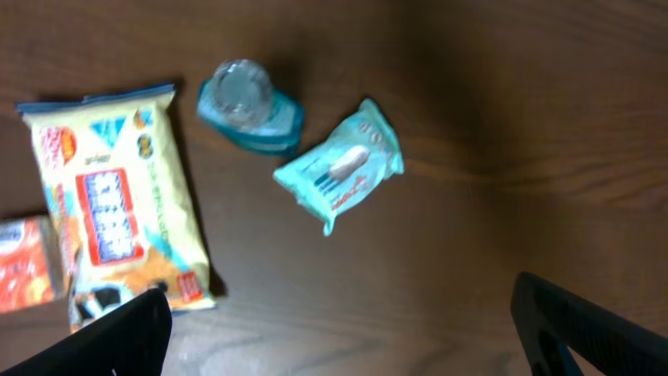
1. Am I, at my fingertips, closer than 0.1 m to the teal packet at 332,177?
no
